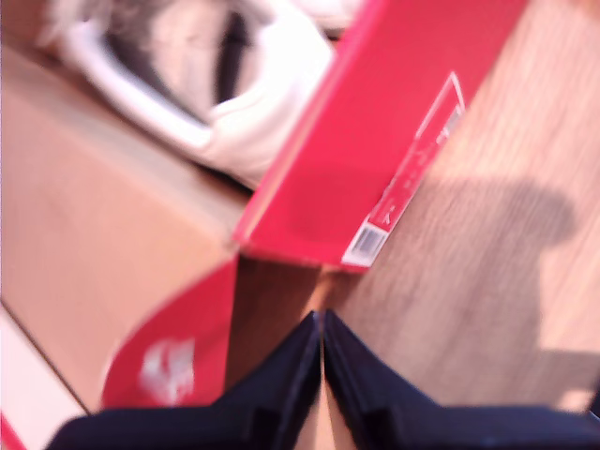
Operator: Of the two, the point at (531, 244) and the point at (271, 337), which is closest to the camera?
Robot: The point at (531, 244)
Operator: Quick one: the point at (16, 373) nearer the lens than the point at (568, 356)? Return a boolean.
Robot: False
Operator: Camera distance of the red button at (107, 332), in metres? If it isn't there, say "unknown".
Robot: unknown
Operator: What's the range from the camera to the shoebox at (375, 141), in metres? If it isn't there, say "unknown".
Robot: 0.151 m
